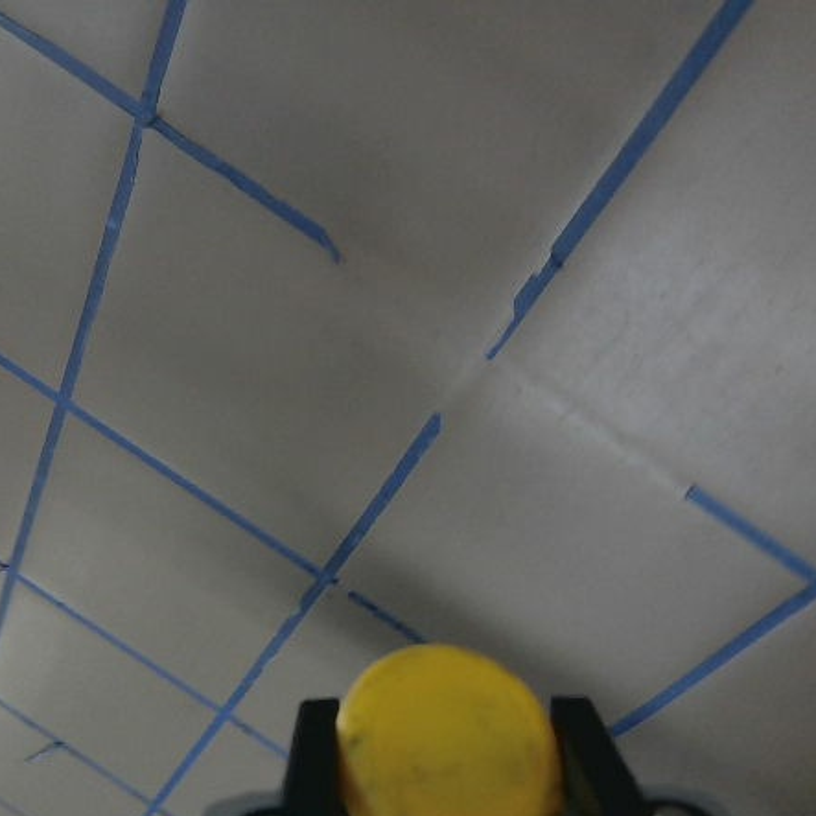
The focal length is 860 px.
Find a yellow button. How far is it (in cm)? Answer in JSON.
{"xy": [444, 737], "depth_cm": 14.0}
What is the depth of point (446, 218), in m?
0.462
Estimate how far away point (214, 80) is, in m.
0.465
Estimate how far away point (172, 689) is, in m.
0.819
